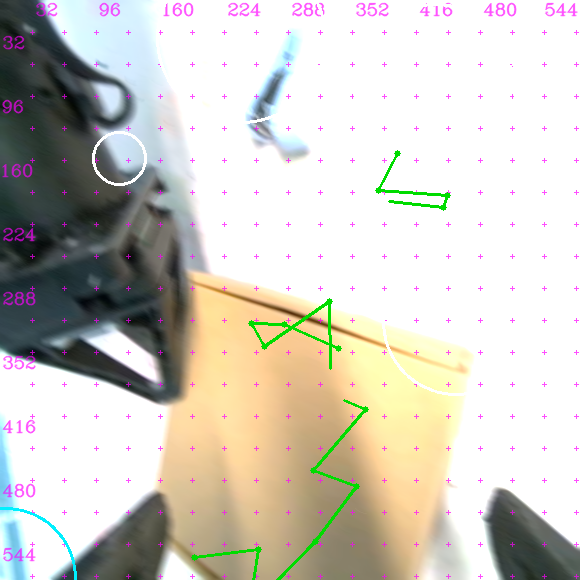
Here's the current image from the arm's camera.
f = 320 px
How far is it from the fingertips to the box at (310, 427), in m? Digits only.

0.058

